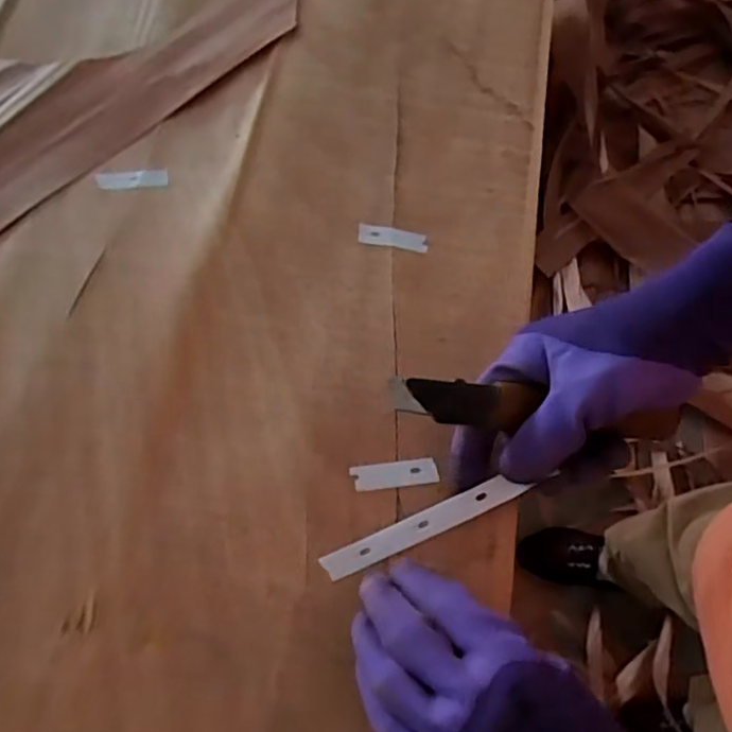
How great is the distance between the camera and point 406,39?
0.483 meters

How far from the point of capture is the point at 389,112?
1.496ft

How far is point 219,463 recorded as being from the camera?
35.8cm

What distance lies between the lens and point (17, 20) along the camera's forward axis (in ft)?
1.704

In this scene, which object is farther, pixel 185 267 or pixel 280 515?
pixel 185 267

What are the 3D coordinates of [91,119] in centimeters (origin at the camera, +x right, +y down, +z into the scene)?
(-19.1, -17.2, 45.8)

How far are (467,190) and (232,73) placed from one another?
19.0 cm

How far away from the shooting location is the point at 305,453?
357 millimetres

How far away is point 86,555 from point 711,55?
1683 mm

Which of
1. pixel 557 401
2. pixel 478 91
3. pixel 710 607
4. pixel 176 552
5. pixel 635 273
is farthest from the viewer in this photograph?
pixel 635 273

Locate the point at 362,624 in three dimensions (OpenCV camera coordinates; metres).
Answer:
(-0.002, 0.121, 0.307)

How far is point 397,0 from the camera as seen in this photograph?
0.502 meters

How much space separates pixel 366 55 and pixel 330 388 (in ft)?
0.852

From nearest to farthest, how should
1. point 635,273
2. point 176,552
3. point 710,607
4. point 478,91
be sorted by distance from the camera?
1. point 176,552
2. point 478,91
3. point 710,607
4. point 635,273

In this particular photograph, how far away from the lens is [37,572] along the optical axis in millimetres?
343

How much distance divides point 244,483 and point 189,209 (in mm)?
186

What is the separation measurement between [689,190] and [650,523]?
2.655ft

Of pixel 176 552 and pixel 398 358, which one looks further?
pixel 398 358

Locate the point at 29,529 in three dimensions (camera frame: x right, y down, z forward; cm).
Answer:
(-18.0, 8.7, 35.2)

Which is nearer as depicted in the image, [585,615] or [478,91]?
[478,91]

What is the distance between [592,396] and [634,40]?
1.564 metres

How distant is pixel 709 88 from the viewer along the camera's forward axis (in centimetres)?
145.5

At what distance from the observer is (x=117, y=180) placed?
43.9 centimetres
